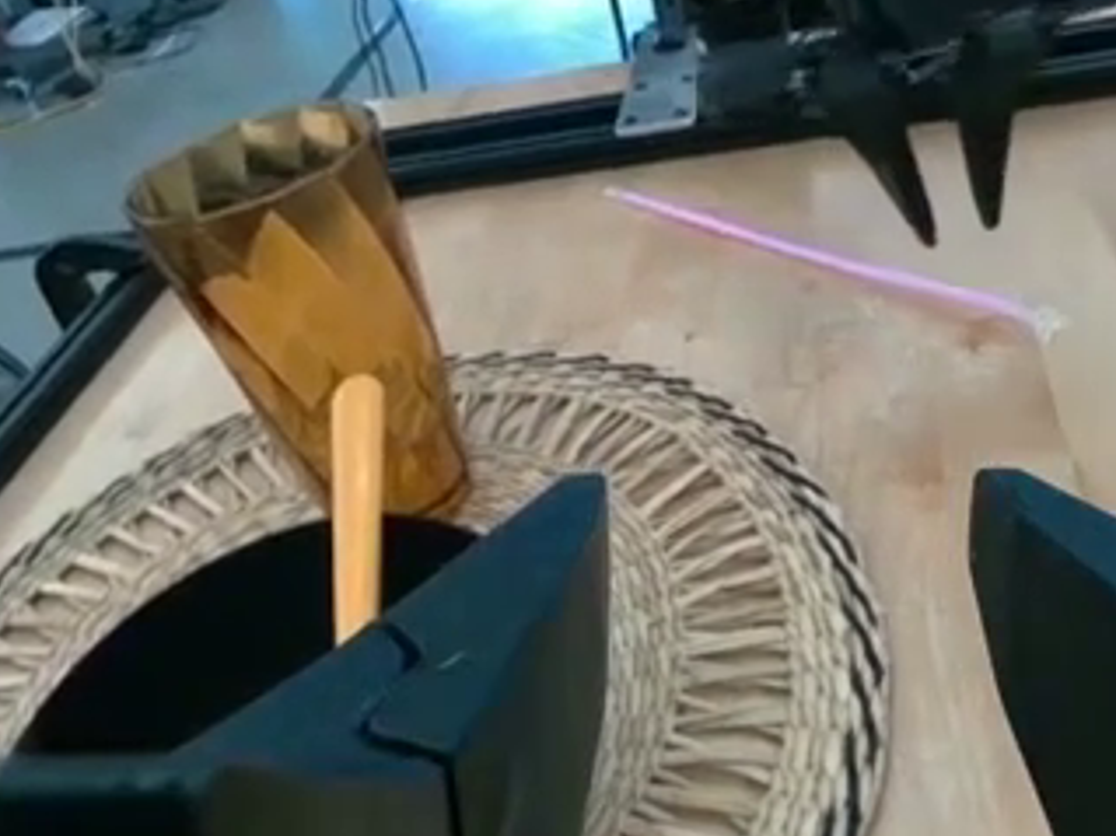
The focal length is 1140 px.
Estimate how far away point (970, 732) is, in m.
0.335
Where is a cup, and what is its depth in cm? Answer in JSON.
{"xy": [267, 215], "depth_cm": 36.4}
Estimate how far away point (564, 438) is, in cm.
48.3
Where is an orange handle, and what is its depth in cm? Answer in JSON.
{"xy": [362, 407], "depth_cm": 37.9}
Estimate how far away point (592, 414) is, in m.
0.493
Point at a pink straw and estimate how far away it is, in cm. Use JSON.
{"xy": [694, 218], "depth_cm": 63.1}
